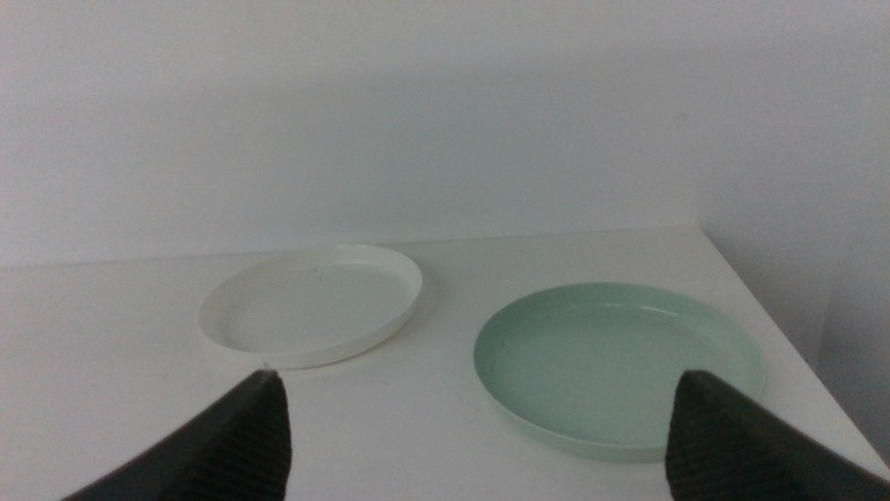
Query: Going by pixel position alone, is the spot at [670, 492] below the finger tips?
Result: yes
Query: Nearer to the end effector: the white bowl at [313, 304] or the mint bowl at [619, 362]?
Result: mint bowl
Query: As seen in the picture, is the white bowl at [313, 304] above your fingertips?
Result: yes
